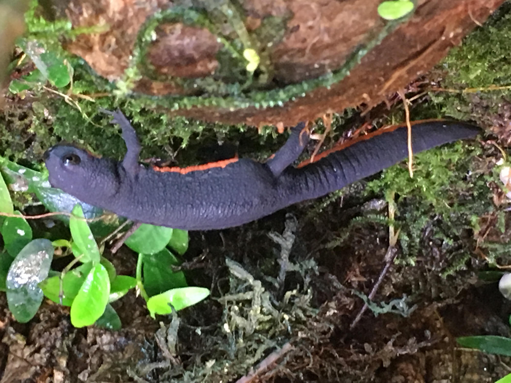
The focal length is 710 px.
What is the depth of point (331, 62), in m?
0.11
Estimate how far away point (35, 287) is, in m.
0.14
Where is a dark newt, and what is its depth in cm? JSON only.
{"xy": [234, 175], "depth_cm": 13.6}
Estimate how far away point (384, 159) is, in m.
0.14
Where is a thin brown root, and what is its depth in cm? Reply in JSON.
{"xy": [410, 133], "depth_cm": 13.4}
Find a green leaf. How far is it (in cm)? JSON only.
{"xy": [28, 279], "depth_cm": 14.2}
